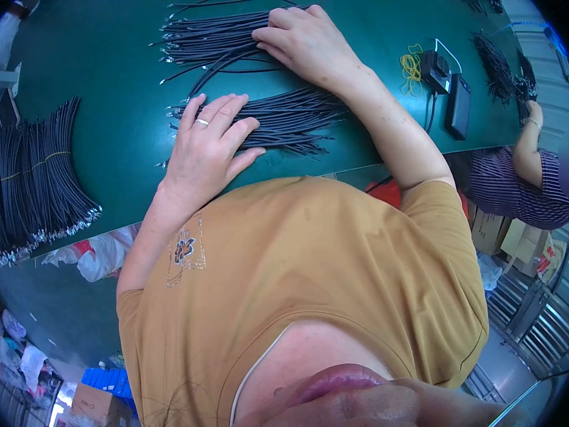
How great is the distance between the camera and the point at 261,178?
31.3 cm

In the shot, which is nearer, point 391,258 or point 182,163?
point 391,258

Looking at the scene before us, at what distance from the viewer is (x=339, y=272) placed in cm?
17.6

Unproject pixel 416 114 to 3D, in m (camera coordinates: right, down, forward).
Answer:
(0.259, -0.191, 0.337)

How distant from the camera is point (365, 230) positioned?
8.29 inches

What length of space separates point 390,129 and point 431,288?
20.4 cm

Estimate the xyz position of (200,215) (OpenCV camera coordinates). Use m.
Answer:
(-0.098, 0.002, 0.244)

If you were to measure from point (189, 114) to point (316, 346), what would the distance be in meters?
0.280

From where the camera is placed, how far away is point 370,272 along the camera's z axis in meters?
0.171

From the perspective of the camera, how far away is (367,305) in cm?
15.3

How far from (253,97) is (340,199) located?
0.185 metres

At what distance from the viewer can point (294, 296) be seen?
0.169m

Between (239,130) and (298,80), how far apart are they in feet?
0.413

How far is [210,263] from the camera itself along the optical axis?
200 millimetres

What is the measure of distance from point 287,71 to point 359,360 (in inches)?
13.70

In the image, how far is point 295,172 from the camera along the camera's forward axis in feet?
1.071

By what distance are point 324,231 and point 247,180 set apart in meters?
0.146

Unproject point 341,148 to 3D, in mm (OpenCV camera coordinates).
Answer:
(93, -105, 335)

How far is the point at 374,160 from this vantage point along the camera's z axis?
35.7 cm
